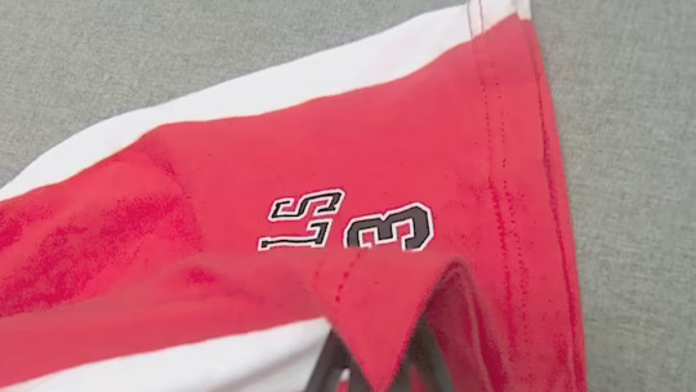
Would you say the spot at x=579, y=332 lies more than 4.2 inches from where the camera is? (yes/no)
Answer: Yes.
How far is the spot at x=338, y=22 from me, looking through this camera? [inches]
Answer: 10.5
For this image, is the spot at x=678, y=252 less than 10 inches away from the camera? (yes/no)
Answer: Yes.
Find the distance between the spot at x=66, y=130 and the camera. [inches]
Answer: 12.4
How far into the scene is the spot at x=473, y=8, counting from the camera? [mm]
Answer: 238
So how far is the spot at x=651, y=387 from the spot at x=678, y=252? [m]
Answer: 0.039
